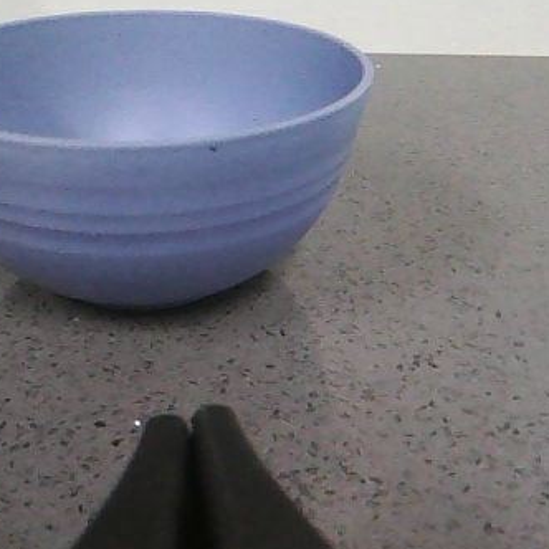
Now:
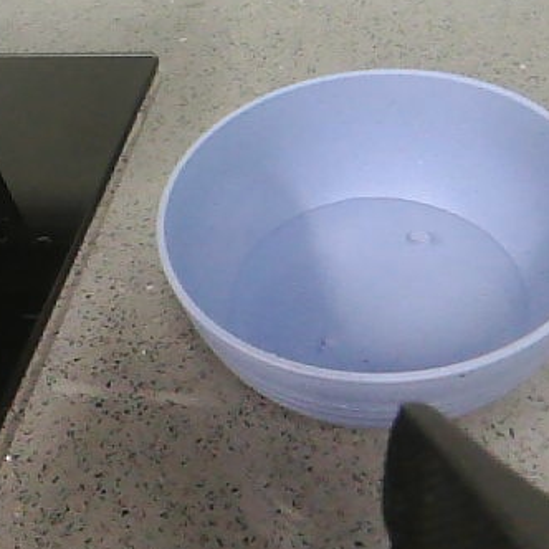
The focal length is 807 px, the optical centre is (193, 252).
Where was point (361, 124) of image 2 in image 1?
[143, 71]
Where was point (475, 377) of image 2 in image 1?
[227, 161]
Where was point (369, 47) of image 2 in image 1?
hidden
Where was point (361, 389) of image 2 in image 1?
[101, 168]
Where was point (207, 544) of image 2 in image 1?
out of view
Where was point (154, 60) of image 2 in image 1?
out of view
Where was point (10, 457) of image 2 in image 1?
out of view
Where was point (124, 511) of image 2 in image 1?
out of view
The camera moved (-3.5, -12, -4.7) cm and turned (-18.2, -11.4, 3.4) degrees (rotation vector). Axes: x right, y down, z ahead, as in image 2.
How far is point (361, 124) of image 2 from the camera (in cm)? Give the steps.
Match in image 1: (143, 71)
Lens distortion: small
Corrected for the turn = (143, 71) rotated by (18.2, 11.4, -3.4) degrees = (289, -234)
Parallax in y = -234 − 124 = -358 px
Pixels from centre = -234 − 252 = -486 px
Depth = (focal length × move down − pixels from centre × move ahead) / parallax = (807 × (-12) − (-486) × (-4.7)) / (-358) = (-9684 − 2284.2) / (-358) = -11968.2 / (-358) = 33.4 cm
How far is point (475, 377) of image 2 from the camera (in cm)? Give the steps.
Match in image 1: (227, 161)
Lens distortion: small
Corrected for the turn = (227, 161) rotated by (18.2, 11.4, -3.4) degrees = (389, -133)
Parallax in y = -133 − 377 = -510 px
Pixels from centre = -133 − 252 = -385 px
Depth = (focal length × move down − pixels from centre × move ahead) / parallax = (807 × (-12) − (-385) × (-4.7)) / (-510) = (-9684 − 1809.5) / (-510) = -11493.5 / (-510) = 22.5 cm
